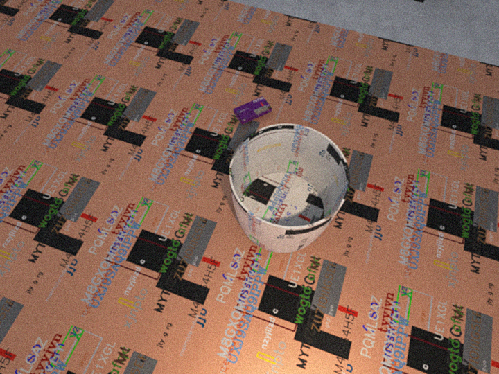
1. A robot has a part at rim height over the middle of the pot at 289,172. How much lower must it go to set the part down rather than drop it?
10.1 cm
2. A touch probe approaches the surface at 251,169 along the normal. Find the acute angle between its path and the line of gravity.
85°
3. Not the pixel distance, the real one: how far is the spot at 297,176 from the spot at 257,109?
12.7 cm
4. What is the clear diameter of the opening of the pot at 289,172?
12.7 cm
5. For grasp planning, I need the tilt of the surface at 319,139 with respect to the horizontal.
89°
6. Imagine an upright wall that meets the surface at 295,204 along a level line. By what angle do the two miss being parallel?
90°
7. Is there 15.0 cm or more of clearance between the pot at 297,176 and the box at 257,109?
no
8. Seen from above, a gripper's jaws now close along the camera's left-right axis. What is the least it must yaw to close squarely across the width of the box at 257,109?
60°
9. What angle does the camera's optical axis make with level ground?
63°
